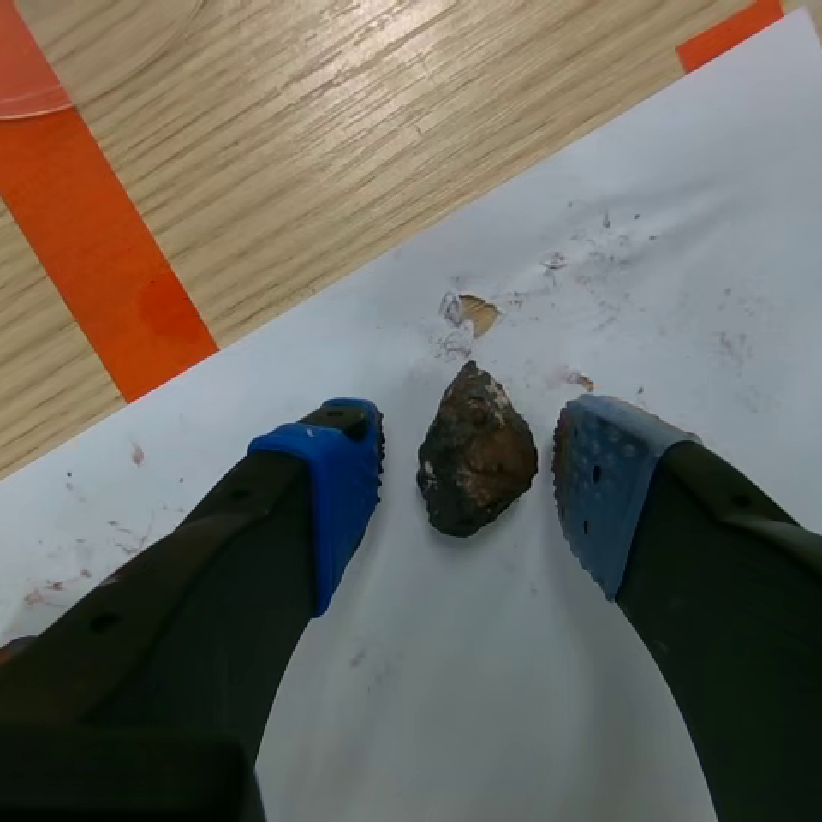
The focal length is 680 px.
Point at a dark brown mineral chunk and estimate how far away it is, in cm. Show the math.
Pixel: (476, 454)
Endpoints: (424, 498), (513, 409)
Apparent size = √((513 − 424)² + (498 − 409)²) = 126 px
True size ≈ 2.1 cm
Depth = focal length × true size ÷ apparent size = 680 × 2.1 ÷ 126 = 11.3 cm
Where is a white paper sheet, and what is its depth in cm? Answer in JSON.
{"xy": [704, 257], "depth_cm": 11.9}
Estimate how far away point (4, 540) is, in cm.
12.6
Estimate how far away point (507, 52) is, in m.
0.116
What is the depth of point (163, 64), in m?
0.117
